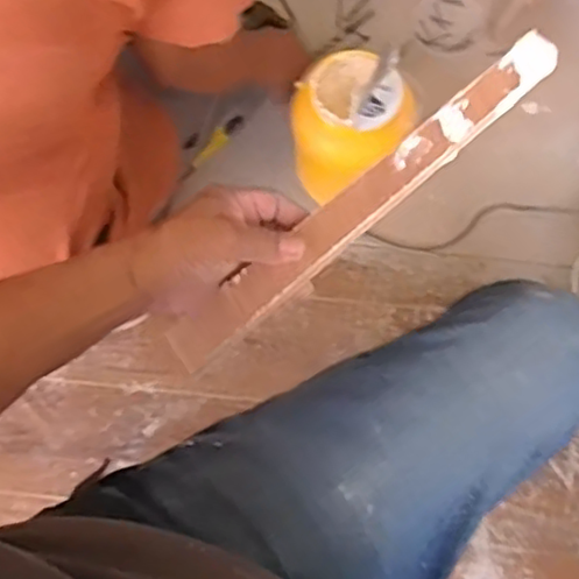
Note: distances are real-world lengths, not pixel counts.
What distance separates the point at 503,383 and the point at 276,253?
0.188 metres

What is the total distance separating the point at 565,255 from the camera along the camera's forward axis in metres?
0.941

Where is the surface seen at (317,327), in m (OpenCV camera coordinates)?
(0.041, 0.051, 1.040)

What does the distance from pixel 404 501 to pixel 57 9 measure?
0.427 meters

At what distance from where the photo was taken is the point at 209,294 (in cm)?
56.9

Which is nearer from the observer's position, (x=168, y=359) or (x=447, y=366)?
(x=447, y=366)

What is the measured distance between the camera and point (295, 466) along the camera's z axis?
20.14 inches

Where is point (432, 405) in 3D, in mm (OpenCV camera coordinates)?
(98, 78, 510)

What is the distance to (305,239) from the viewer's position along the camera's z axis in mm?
561

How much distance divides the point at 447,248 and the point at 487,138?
203 millimetres

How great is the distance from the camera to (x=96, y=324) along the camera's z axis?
53.3cm

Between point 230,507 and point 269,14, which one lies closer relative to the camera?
point 230,507

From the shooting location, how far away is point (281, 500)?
1.667 feet

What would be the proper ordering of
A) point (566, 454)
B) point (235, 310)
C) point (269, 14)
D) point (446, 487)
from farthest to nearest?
point (269, 14) > point (566, 454) > point (235, 310) > point (446, 487)

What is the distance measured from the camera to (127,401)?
1044 millimetres

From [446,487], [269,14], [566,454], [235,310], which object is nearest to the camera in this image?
[446,487]

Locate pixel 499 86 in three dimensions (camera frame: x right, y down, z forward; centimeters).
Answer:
(15.4, -14.8, 52.0)

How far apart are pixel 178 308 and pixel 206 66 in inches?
18.34

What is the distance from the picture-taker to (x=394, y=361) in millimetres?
535

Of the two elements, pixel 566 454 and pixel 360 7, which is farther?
pixel 360 7

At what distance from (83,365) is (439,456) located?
0.679m

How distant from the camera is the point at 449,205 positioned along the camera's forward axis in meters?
1.074

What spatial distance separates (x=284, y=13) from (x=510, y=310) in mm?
793
